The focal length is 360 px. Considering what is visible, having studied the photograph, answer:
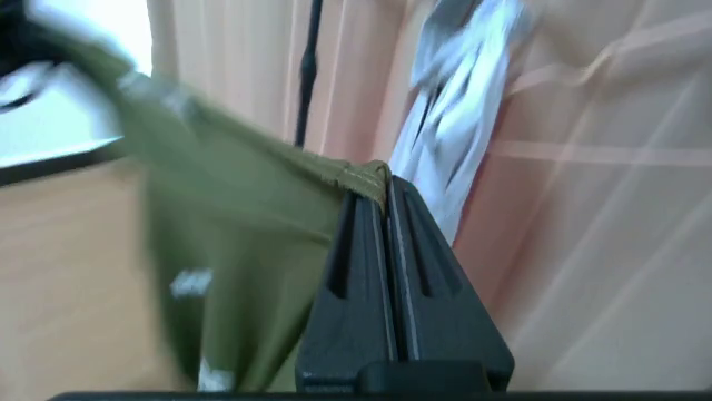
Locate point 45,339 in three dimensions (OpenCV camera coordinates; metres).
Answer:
(-0.840, 0.376, 0.968)

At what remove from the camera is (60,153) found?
154.9cm

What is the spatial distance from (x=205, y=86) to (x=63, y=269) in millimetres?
744

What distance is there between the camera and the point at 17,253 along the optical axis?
1175mm

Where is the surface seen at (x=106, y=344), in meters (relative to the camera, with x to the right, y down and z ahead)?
(-0.679, 0.394, 0.977)

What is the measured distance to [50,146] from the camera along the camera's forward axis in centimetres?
151.5

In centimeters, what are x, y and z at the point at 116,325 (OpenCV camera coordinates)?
(-68.2, 35.8, 102.3)

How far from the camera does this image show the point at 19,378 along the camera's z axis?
2.900ft

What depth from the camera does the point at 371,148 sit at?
85.8cm

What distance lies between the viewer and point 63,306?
3.438 feet

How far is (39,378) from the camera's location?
890 mm

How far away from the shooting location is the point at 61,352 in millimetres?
945

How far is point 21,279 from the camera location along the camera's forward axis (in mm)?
1104
